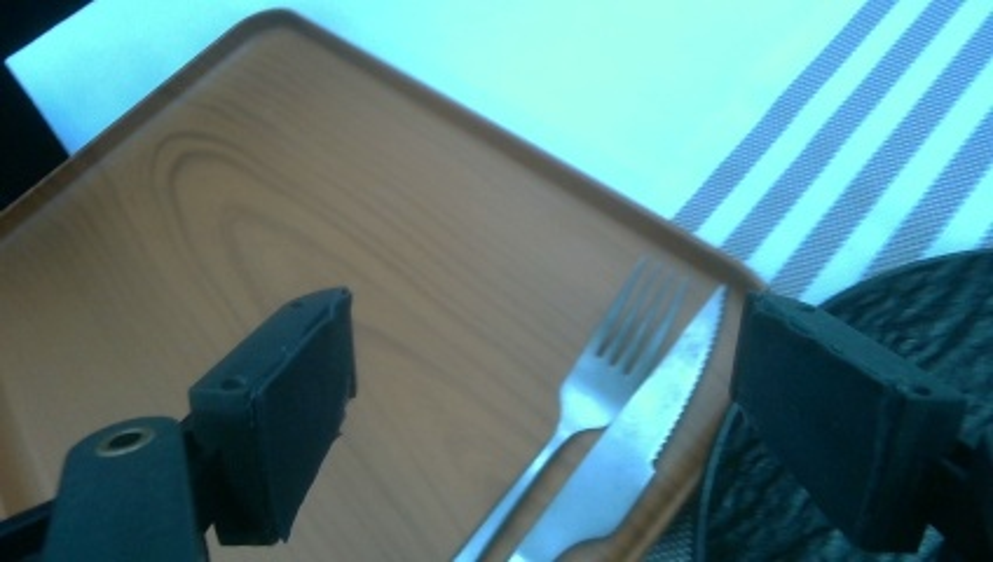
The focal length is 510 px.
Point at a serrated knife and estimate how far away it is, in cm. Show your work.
Position in the image: (584, 513)
Endpoints: (615, 421), (660, 454)
Size in pixels = sqrt((660 - 615)**2 + (454 - 421)**2) = 56 px
Real size ~ 1.8 cm
Depth = focal length * real size / size in pixels = 510 * 1.8 / 56 = 16.4 cm
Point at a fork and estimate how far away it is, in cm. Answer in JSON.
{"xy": [619, 359], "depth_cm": 18.6}
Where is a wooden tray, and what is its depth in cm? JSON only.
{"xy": [293, 176], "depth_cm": 27.3}
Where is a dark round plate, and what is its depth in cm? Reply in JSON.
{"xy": [919, 307], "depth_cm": 15.5}
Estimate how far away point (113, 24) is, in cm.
40.2
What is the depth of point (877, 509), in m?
0.06
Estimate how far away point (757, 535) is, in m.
0.14
